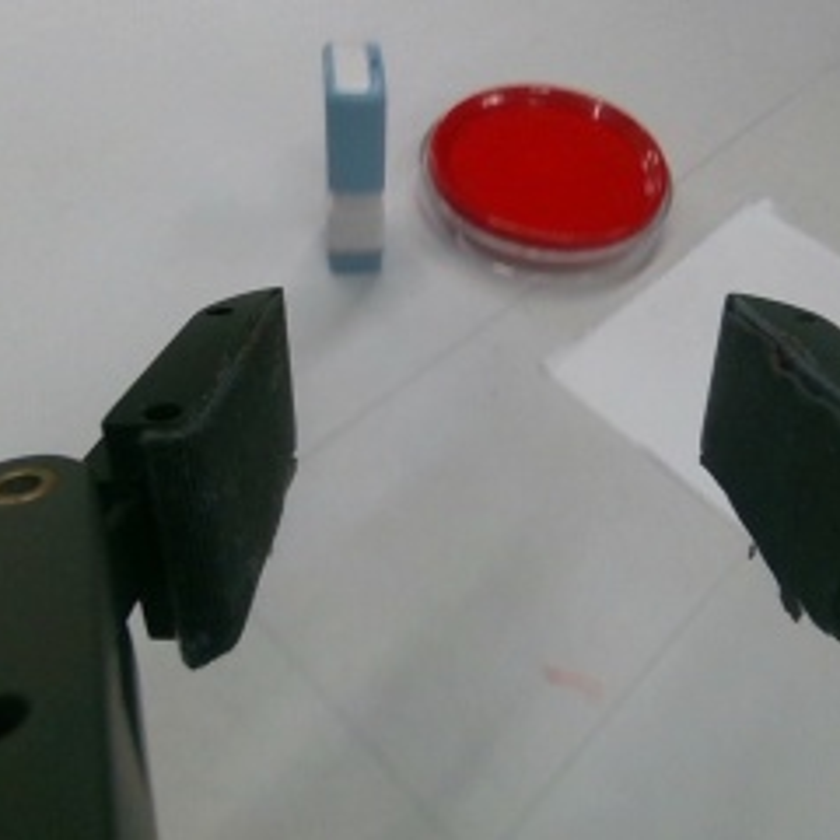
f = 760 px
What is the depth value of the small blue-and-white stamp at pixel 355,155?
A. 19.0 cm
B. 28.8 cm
A

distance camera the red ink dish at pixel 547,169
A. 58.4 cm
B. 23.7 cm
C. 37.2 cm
B

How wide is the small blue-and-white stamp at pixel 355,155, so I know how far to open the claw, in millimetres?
14 mm

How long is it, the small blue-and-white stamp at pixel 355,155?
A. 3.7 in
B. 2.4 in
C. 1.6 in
B

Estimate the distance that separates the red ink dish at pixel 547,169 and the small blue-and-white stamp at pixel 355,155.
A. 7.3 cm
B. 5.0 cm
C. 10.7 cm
A

